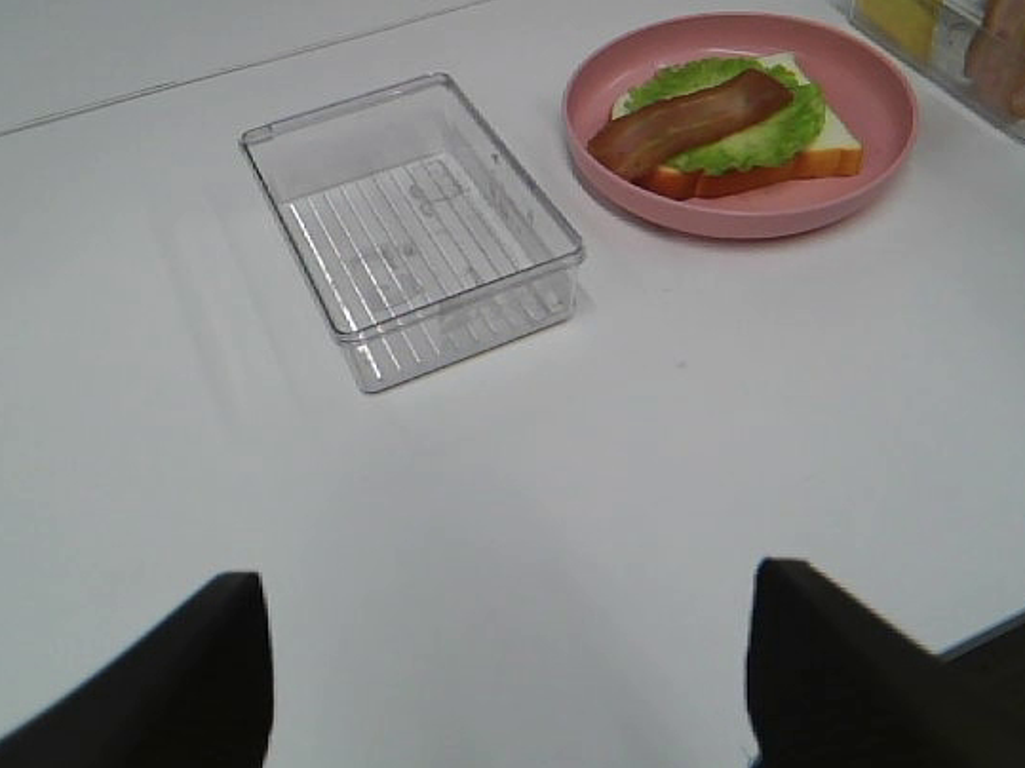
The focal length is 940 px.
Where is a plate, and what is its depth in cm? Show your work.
Position in the image: (868, 92)
Edge pixels: (565, 126), (915, 126)
Apparent size = 915 - 565 = 350 px
Physical size ≈ 20.3 cm
Distance from the camera = focal length * physical size / apparent size = 940 * 20.3 / 350 = 54.5 cm
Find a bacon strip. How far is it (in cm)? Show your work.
Position in the image: (634, 141)
Edge pixels: (600, 160), (774, 80)
Apparent size = sqrt((774 - 600)^2 + (160 - 80)^2) = 192 px
Physical size ≈ 11.8 cm
Distance from the camera = focal length * physical size / apparent size = 940 * 11.8 / 192 = 57.8 cm
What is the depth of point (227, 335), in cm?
50.9
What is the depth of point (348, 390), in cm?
47.7
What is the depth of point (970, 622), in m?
0.377
